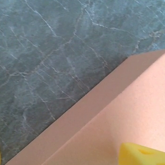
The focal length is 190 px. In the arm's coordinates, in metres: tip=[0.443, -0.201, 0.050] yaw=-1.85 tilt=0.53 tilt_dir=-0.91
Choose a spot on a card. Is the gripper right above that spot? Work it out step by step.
Card: at (120, 124)
Spot straight below the gripper: (58, 150)
Gap right in the image ≈ 0.032 m
Gap up in the image ≈ 0.011 m
Image right, in the arm's axes = (cos(yaw), sin(yaw)) = (cos(-1.85), sin(-1.85)) = (-0.276, -0.961)
Image up, in the arm's axes = (-sin(yaw), cos(yaw)) = (0.961, -0.276)
Move = gap right × image right + gap up × image up = 0.032 × (-0.276, -0.961) + 0.011 × (0.961, -0.276) = (0.002, -0.034) m
New position = tip + move = (0.443, -0.201) + (0.002, -0.034) = (0.445, -0.235) m
Distance to move = √(0.002² + (-0.034)²) = 0.034 m
Lined up (within 0.02 m)? 0.034 ≥ 0.02, so no
